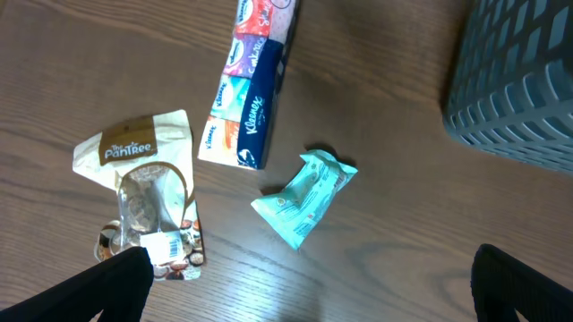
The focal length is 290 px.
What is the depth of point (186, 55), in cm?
41.1
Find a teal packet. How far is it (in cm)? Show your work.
Pixel: (291, 209)
Edge pixels: (273, 228), (338, 162)
Apparent size = √((338 − 273)² + (228 − 162)²) = 93 px
Actual size ≈ 11.7 cm
Depth = focal length × actual size ÷ apparent size = 290 × 11.7 ÷ 93 = 36.5 cm
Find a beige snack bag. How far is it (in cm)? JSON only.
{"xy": [136, 157], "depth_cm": 36.2}
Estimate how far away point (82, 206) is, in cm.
40.3
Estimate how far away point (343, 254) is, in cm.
38.5
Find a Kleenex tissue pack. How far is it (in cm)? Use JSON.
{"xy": [234, 146], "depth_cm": 34.1}
